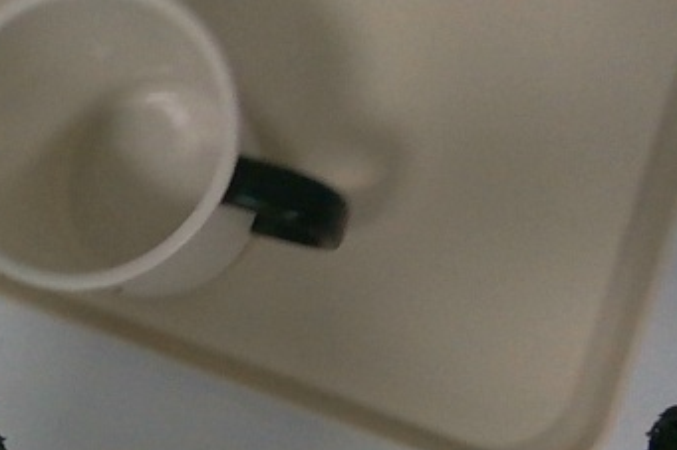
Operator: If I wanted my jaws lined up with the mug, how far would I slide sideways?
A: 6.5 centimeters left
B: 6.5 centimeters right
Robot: A
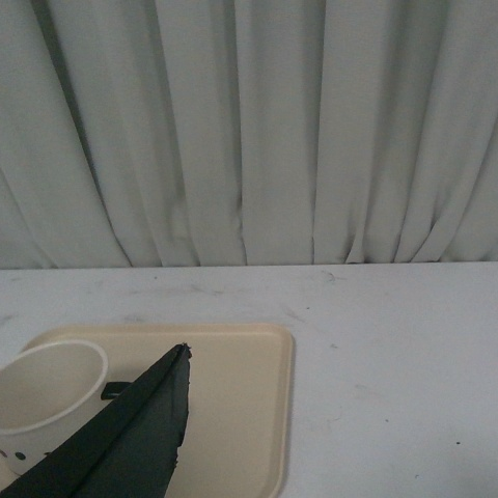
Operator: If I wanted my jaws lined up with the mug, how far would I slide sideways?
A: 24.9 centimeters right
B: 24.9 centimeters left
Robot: B
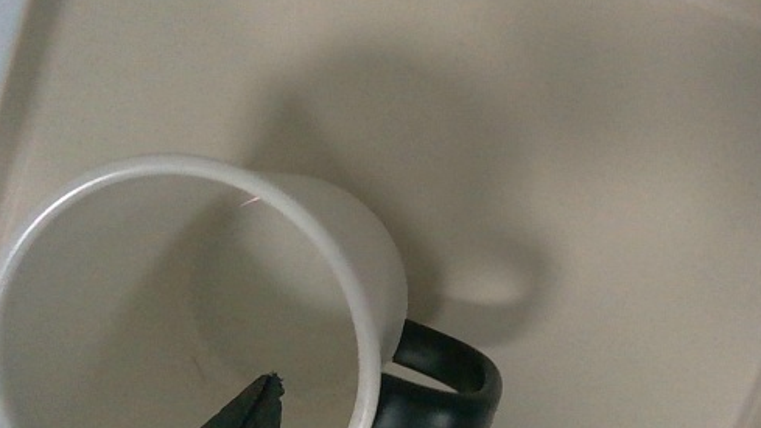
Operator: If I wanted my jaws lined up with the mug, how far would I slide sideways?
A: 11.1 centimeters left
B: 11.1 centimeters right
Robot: A
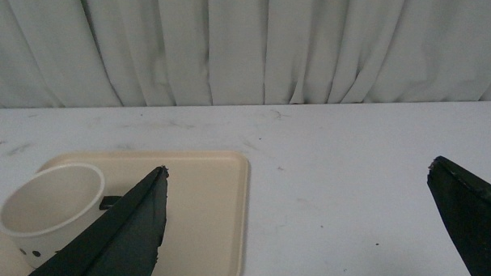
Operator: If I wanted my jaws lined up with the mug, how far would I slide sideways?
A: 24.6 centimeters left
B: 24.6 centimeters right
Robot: A
